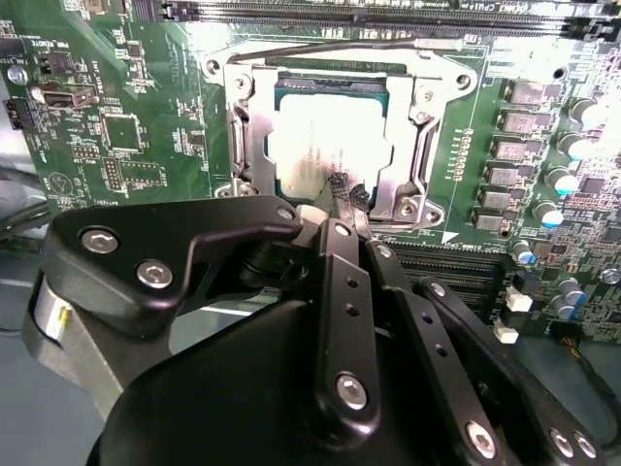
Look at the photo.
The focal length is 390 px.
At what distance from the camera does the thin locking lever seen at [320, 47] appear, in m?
0.138m

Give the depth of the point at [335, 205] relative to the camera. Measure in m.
0.139m

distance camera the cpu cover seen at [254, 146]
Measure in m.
0.156m

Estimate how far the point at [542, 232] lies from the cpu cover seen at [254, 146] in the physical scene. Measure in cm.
12.8cm

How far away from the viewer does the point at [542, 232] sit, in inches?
6.5in

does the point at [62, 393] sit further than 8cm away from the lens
yes

